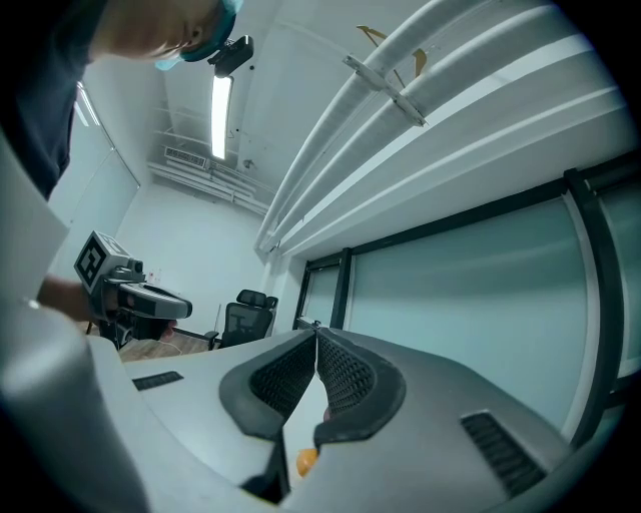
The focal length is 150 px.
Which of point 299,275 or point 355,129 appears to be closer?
point 355,129

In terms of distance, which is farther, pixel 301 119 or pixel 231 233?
pixel 231 233

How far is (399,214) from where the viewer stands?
84.6 centimetres

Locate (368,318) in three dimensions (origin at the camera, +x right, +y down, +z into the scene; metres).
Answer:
(0.385, 0.518, 1.126)

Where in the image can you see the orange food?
[305, 460]

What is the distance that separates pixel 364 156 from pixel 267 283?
8.163ft

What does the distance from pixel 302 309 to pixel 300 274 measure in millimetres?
519

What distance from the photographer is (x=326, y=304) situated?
1702 millimetres

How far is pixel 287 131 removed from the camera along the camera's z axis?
5.960 feet

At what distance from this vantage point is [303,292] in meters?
2.174

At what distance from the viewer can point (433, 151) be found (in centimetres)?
58.7

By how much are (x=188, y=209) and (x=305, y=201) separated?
2.879m

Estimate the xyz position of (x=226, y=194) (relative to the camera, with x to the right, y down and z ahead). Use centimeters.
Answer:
(-181.3, -114.3, 256.6)

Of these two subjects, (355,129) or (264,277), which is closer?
(355,129)

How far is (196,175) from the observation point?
7.147 feet

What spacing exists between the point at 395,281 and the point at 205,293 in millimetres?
3094

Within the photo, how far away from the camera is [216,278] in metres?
2.588

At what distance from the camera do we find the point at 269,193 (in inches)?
122.64
